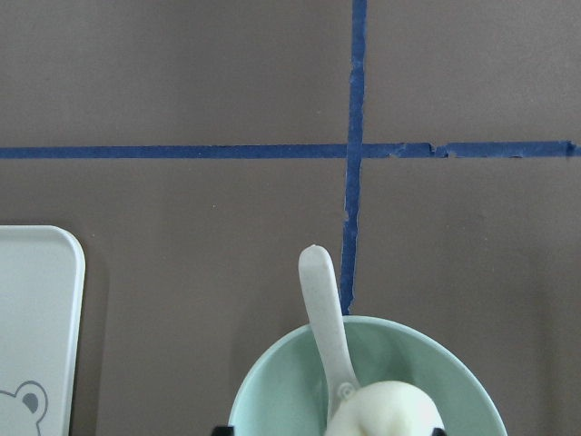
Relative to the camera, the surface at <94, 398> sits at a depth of 30.4 cm.
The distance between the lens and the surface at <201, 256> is 29.9 cm.
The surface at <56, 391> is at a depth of 31.1 cm.
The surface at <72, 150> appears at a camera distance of 34.2 cm.
